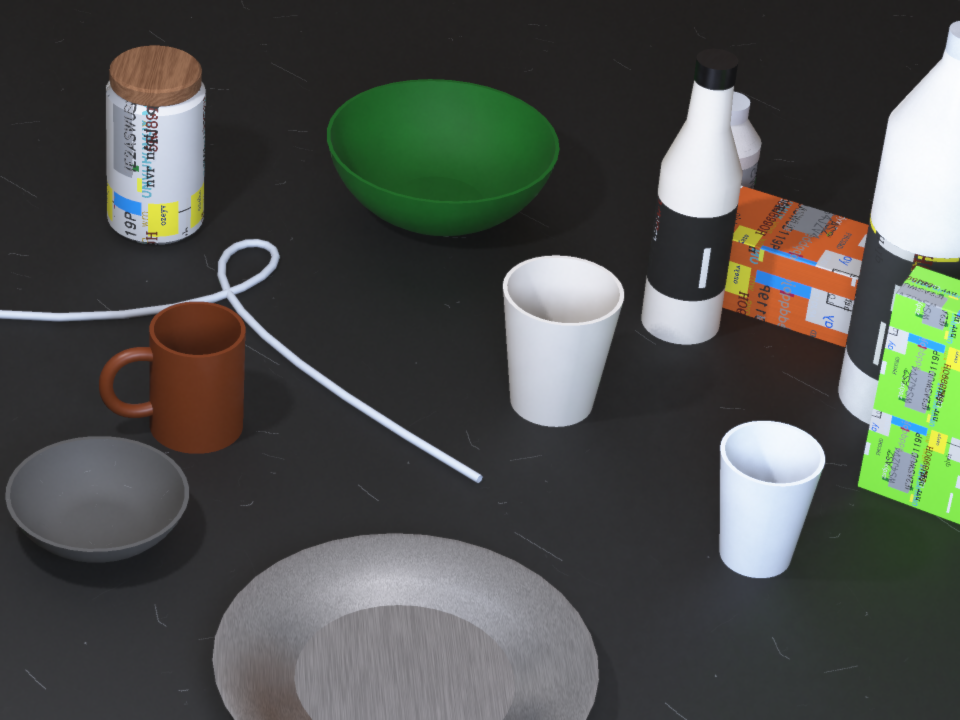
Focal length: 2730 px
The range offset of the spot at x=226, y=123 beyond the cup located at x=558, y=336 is 0.36 metres.
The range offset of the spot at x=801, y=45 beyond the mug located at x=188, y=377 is 0.57 metres.
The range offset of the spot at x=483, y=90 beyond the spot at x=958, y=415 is 0.36 metres.
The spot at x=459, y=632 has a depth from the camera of 1.78 metres.
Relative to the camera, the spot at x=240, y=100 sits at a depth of 2.31 metres.
